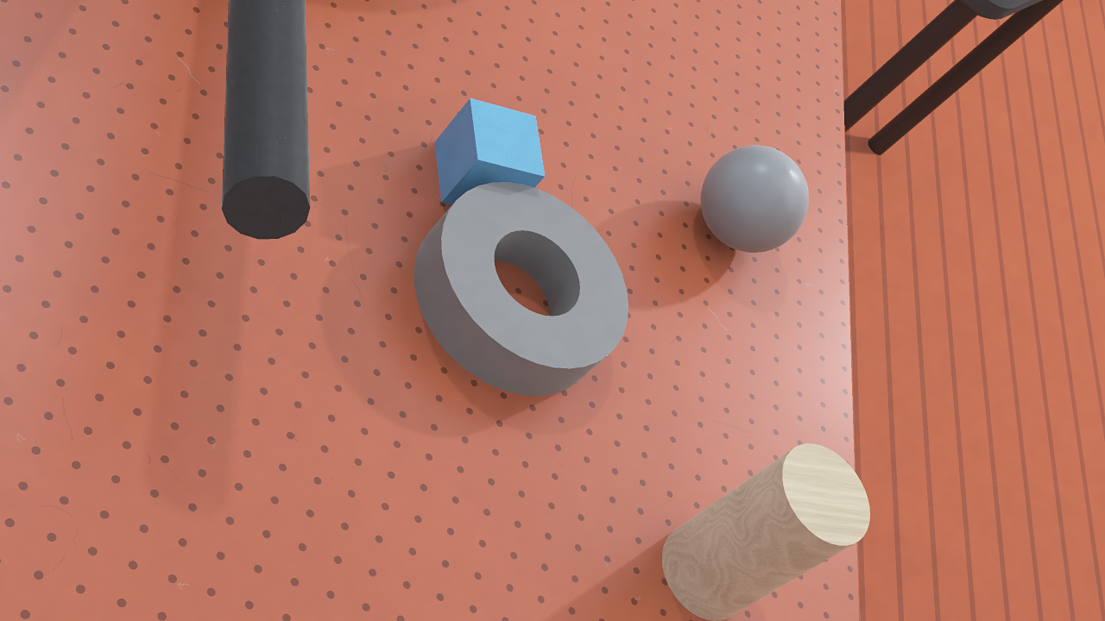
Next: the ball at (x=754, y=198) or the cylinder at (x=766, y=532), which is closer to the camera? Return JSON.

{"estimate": "cylinder"}

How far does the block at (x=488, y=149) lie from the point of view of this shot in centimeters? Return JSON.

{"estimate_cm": 50.0}

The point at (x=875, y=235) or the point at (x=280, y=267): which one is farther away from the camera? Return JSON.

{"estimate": "point at (x=875, y=235)"}

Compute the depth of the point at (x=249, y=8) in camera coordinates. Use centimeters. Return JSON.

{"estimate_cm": 42.8}

